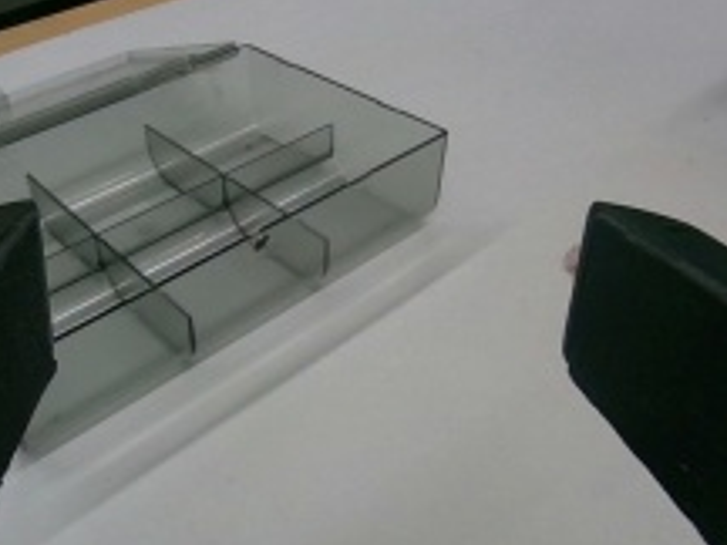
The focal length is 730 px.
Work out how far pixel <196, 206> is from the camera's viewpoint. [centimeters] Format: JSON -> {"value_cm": 29.7}
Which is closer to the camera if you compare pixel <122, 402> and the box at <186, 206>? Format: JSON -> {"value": "pixel <122, 402>"}
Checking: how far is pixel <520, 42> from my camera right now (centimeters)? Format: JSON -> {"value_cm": 46.4}
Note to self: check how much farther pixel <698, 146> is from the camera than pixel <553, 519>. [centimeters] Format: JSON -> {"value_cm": 16.0}
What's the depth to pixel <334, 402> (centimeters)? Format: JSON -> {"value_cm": 23.6}
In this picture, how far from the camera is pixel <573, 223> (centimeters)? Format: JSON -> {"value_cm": 31.6}
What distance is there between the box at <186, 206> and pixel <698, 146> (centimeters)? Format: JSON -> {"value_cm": 24.1}
